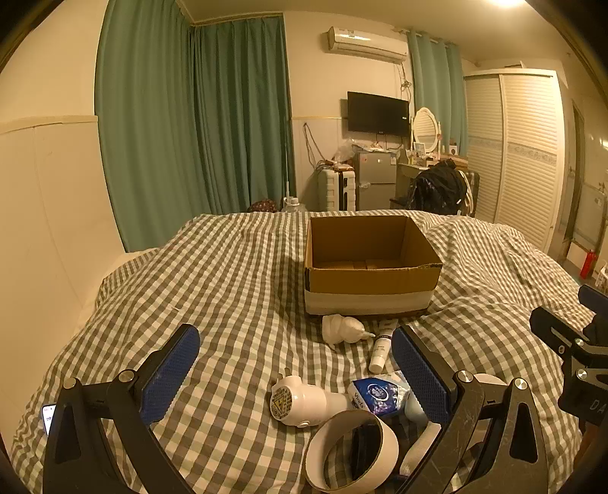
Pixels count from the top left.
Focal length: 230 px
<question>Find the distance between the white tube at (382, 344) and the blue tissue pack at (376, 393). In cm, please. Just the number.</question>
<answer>11.2</answer>
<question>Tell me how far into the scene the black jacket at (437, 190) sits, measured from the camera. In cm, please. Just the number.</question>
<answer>128.9</answer>
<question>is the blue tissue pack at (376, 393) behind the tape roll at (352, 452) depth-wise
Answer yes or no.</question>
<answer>Yes.</answer>
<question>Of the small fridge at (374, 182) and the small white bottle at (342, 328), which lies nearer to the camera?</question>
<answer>small white bottle</answer>
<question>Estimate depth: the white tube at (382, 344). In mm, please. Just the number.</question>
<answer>305</answer>
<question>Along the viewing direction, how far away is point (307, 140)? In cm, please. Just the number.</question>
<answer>210.1</answer>
